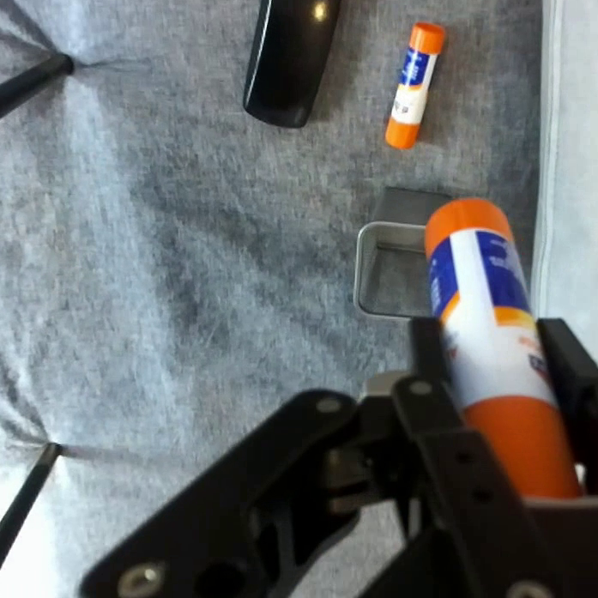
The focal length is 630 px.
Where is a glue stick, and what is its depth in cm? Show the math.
Position in the image: (429, 34)
Edges: (396, 146), (431, 23)
Size in pixels = sqrt((431 - 396)^2 + (146 - 23)^2) = 128 px
True size: about 10.8 cm
Distance = focal length * true size / size in pixels = 630 * 10.8 / 128 = 53.2 cm
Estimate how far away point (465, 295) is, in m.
0.163
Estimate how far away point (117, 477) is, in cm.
76.4
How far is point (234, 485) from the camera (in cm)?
9.8
